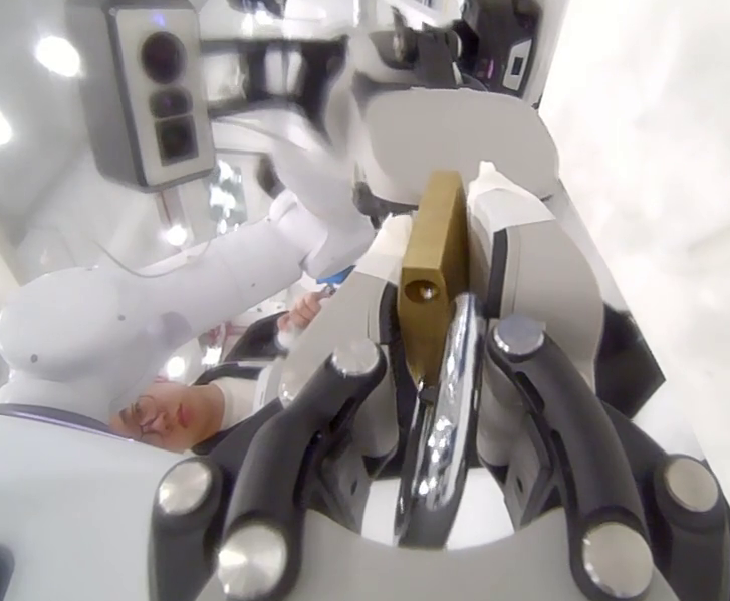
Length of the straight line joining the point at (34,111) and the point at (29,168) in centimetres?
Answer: about 41 centimetres
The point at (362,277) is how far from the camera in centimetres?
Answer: about 10 centimetres
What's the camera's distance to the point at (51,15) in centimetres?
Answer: about 351 centimetres
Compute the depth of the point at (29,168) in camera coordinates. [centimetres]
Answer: about 373 centimetres
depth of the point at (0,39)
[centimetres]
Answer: about 320 centimetres
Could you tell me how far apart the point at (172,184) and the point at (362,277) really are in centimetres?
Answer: about 12 centimetres
